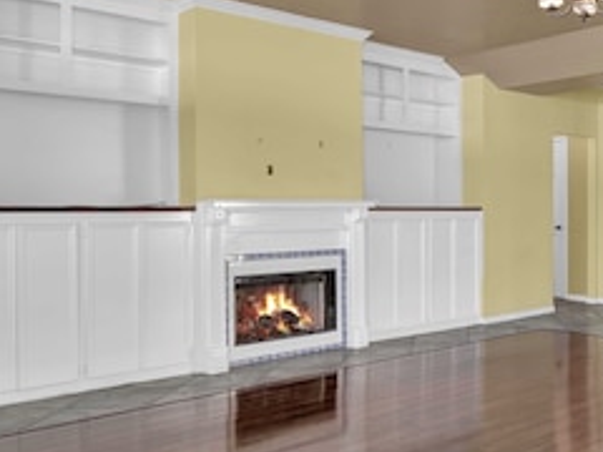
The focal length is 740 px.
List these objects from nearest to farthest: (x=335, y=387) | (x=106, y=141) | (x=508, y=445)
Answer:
(x=508, y=445), (x=335, y=387), (x=106, y=141)

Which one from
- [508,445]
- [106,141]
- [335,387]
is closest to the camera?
[508,445]

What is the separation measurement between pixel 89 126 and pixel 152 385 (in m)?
2.09

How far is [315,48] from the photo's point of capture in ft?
21.7

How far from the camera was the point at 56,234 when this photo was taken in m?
5.47

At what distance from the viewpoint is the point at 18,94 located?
6.01 meters

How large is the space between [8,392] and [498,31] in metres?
4.82

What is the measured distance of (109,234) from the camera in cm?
568

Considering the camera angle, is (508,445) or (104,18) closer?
(508,445)

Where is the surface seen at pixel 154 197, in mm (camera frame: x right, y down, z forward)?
(-1127, -235, 6472)

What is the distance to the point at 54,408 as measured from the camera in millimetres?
5166

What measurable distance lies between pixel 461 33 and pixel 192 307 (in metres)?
3.41

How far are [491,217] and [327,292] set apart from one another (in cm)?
232

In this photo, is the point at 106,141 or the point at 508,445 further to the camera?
the point at 106,141

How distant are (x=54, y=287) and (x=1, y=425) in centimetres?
100

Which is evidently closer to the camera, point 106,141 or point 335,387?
point 335,387

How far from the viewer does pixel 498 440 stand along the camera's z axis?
3.87 metres

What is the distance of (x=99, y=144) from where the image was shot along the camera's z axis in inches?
248

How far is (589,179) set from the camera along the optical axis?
9157 mm

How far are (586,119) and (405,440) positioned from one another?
6.35 meters

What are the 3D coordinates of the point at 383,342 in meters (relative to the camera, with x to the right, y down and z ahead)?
(0.81, 1.11, 6.99)

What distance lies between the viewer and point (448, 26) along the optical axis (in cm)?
648

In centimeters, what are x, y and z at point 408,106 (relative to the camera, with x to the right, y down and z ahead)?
(117, -126, 774)
